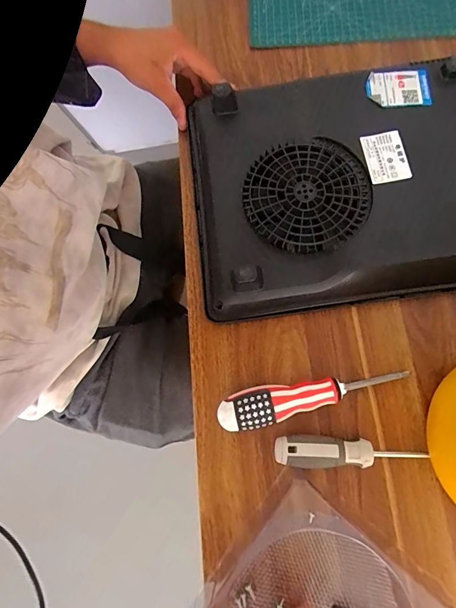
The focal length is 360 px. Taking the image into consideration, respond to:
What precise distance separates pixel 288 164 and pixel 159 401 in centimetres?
37.0

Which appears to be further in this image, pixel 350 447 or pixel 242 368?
pixel 242 368

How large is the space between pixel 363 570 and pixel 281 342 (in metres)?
0.21

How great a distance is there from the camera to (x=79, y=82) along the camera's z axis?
0.42 meters

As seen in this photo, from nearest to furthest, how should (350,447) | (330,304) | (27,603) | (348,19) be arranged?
(350,447) → (330,304) → (27,603) → (348,19)

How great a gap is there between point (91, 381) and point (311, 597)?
1.169 ft

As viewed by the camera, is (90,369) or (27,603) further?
(90,369)

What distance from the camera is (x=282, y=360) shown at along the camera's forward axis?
36.6 cm

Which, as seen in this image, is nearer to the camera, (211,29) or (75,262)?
(75,262)

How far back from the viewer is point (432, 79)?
1.123 feet

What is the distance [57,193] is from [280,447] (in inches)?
12.47

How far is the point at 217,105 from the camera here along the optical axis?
0.37 m

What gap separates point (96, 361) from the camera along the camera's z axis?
0.52 m

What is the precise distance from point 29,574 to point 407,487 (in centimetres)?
40.2

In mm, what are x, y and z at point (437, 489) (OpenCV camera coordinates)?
(194, 170, 328)

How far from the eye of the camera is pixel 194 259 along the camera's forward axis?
39.6 cm

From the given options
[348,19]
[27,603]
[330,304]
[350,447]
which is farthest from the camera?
[348,19]

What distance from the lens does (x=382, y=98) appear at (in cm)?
34.9

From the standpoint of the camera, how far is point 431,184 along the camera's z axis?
0.33 meters

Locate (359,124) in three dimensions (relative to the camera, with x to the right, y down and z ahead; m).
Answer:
(0.137, -0.187, 0.344)

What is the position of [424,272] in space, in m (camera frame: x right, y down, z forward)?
(0.189, -0.031, 0.323)

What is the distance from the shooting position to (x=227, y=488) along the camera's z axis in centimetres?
34.9

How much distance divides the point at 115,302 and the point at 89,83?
280 mm
